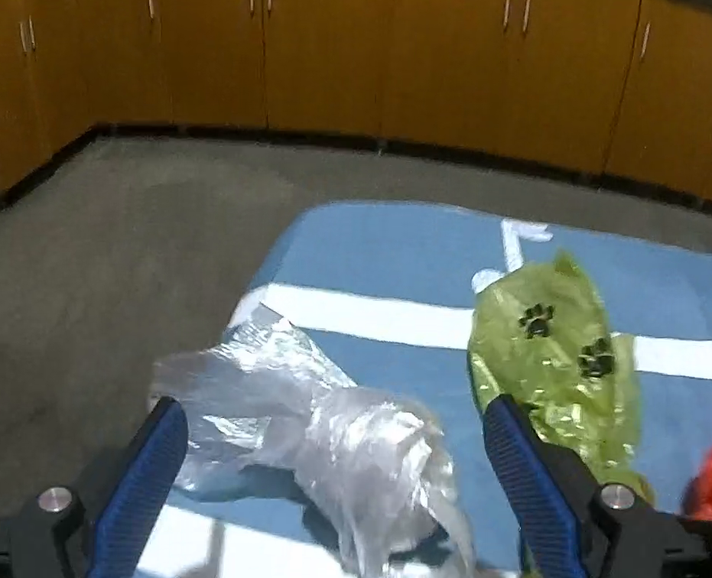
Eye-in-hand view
Of the green paw-print bag and the spot at [31, 410], which one is farther from the camera? Not visible? Then just say 'unknown'.
Answer:
The spot at [31, 410]
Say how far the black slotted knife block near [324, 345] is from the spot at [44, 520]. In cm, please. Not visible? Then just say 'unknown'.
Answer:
unknown
How far is the spot at [171, 282] from where the picture was taken? In cm, please.
Answer:
102.5 cm
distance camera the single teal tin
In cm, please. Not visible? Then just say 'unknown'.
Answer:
unknown
